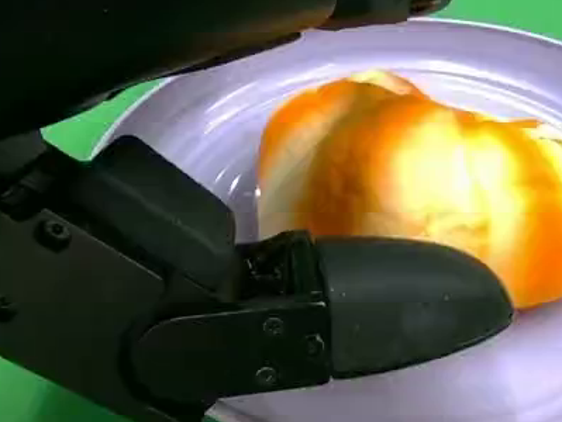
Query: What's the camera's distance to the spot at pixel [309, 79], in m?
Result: 0.240 meters, roughly.
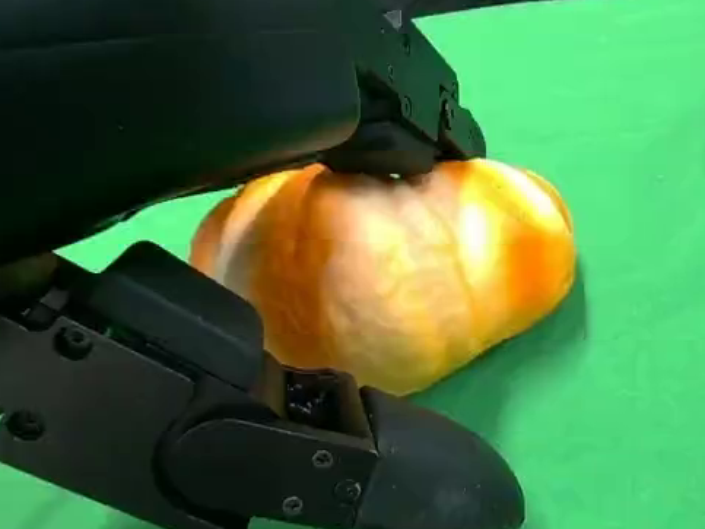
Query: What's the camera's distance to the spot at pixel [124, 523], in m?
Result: 0.127 meters, roughly.
